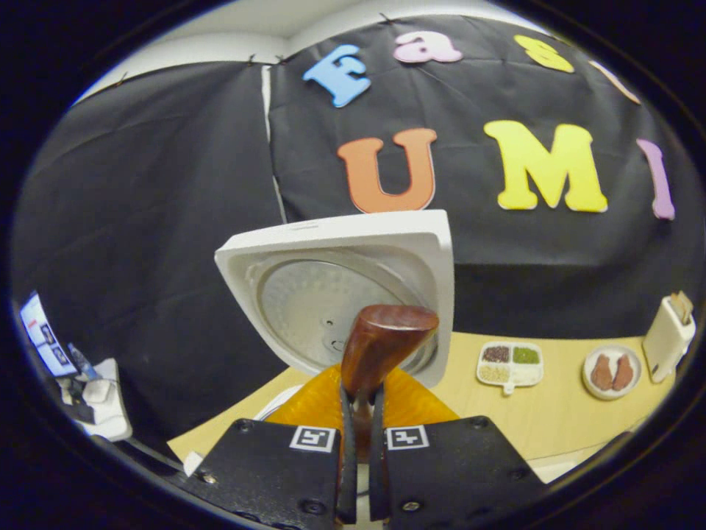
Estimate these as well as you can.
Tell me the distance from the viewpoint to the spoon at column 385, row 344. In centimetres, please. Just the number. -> 8.0
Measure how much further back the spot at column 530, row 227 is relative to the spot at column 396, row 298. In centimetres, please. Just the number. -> 34.4
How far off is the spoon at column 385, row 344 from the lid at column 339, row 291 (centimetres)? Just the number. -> 11.5
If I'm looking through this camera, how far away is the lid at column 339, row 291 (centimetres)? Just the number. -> 19.2
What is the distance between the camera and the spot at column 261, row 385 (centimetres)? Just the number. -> 89.6
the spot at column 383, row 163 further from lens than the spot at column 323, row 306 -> yes
